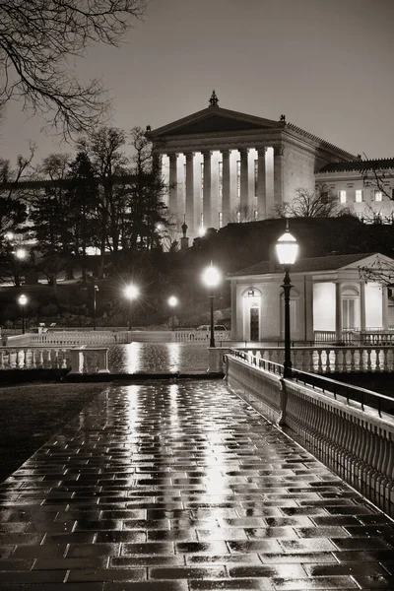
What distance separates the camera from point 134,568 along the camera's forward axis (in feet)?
18.9

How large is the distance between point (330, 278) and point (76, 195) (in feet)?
137

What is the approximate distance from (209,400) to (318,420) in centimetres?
679

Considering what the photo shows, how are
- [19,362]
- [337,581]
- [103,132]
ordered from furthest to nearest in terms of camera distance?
[103,132] → [19,362] → [337,581]

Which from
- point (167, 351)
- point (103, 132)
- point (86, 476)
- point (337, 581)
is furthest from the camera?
point (103, 132)

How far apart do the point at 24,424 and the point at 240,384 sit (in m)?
7.22

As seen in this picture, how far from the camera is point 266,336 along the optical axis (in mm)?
44344

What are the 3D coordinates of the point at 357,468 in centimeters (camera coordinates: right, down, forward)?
(190, 205, 890)

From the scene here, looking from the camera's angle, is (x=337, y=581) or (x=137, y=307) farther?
(x=137, y=307)

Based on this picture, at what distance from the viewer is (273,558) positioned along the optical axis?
598 centimetres

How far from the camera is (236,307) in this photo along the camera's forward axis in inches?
1836

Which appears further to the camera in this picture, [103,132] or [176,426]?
[103,132]

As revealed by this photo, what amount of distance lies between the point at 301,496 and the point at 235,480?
1.11 m

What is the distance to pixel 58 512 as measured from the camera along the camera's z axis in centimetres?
751

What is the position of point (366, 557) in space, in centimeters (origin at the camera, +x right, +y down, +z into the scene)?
(136, 210, 603)

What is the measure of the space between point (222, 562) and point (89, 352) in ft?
69.5

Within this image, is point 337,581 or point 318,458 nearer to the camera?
point 337,581

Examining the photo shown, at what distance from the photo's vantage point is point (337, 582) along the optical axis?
5441mm

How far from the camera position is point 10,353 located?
2866cm

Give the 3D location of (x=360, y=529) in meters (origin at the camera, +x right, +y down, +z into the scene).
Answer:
(1.48, 2.12, 6.81)

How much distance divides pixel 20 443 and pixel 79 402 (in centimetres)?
625

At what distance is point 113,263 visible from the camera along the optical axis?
73.4 m

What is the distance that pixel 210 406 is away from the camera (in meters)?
16.5
